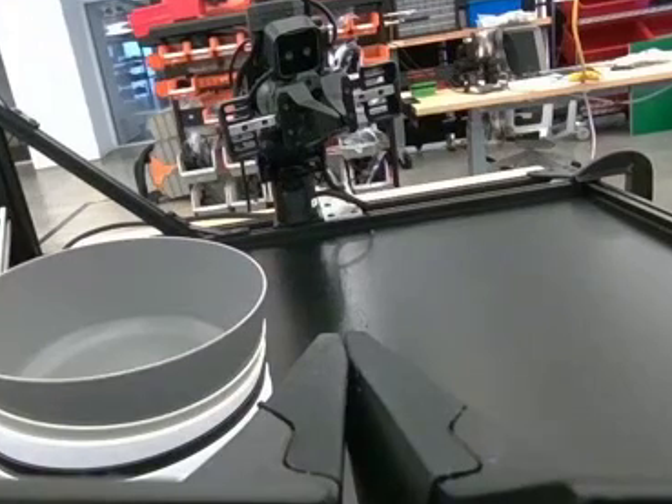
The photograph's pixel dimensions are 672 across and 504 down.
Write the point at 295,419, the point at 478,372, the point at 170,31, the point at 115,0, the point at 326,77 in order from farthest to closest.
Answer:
the point at 115,0, the point at 170,31, the point at 326,77, the point at 478,372, the point at 295,419

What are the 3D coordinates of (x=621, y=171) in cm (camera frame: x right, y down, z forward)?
(34.9, -9.8, 75.7)

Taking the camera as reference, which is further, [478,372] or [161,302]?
[478,372]

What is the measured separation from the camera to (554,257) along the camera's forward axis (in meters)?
0.59

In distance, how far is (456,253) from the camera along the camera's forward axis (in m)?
0.63

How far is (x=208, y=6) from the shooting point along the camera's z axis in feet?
6.94

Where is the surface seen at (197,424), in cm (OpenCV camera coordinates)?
(-6.1, 7.6, 25.3)

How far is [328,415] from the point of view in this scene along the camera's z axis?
0.235 ft

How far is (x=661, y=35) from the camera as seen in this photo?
3.83m

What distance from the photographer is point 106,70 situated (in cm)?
468.4

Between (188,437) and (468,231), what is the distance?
49.6 cm

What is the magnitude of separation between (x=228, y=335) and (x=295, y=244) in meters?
0.46

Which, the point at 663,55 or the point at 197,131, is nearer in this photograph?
the point at 197,131

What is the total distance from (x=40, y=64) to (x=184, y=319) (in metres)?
5.02

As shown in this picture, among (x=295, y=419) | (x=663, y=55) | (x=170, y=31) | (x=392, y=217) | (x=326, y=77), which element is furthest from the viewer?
(x=663, y=55)

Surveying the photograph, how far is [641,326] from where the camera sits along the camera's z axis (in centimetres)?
45.5

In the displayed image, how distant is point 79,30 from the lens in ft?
14.93

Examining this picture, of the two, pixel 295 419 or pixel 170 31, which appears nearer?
pixel 295 419

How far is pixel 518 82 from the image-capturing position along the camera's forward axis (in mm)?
2525

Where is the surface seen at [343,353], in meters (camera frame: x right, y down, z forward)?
(0.001, 0.016, 0.094)

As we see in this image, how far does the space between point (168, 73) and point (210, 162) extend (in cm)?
37.8

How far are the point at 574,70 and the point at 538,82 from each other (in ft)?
1.01
